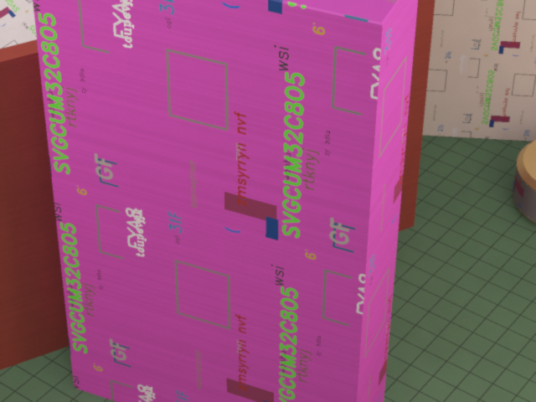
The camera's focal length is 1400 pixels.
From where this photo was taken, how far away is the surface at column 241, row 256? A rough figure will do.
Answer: Roughly 74 cm.
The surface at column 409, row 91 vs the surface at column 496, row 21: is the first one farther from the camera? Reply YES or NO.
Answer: NO.
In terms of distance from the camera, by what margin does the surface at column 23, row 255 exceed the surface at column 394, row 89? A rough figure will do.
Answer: Roughly 16 cm.
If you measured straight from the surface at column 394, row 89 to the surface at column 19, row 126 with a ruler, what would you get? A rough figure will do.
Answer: Roughly 23 cm.
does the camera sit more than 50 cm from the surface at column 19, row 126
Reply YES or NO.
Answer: YES.
